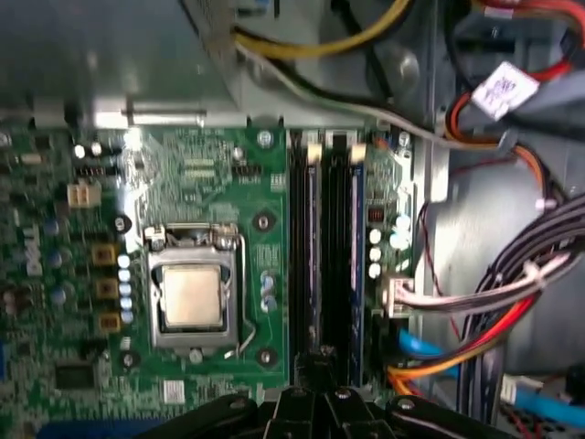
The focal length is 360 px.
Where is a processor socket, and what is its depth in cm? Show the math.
Location: (192, 287)
Edge pixels: (190, 264), (192, 326)
Size in the image = √((192 - 190)² + (326 - 264)²) = 62 px
Real size ≈ 3.4 cm
Distance = focal length · real size / size in the image = 360 · 3.4 / 62 = 19.7 cm
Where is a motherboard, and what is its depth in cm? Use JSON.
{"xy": [171, 272], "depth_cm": 18.8}
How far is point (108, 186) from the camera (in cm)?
18.7
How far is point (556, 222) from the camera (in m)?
0.144
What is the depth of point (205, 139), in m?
0.187
